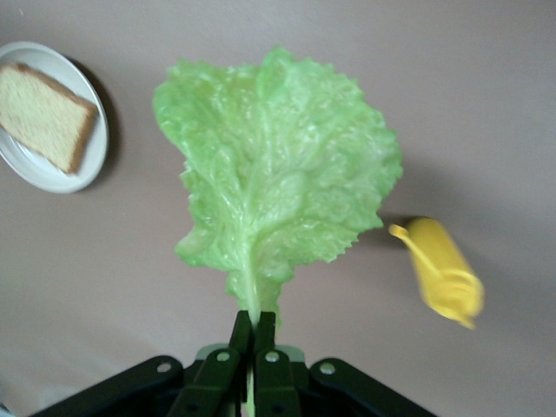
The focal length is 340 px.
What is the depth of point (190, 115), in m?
0.158
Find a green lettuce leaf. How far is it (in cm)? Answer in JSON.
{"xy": [292, 162], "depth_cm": 16.0}
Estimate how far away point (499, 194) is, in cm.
39.0
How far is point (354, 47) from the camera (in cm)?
37.5
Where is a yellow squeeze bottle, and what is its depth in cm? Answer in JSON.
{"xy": [453, 291], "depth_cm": 28.7}
